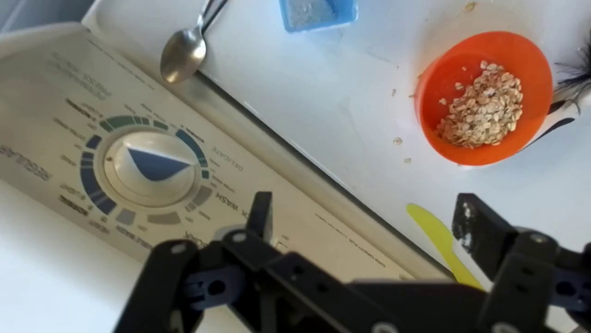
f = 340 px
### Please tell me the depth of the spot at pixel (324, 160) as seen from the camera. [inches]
14.3in.

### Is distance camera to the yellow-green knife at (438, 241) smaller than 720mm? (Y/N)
Y.

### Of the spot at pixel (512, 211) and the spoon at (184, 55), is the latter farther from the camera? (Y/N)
N.

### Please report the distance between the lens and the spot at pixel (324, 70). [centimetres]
33.7cm.

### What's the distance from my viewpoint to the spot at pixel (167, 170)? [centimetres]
23.7cm.

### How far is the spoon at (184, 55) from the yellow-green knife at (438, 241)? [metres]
0.338m.

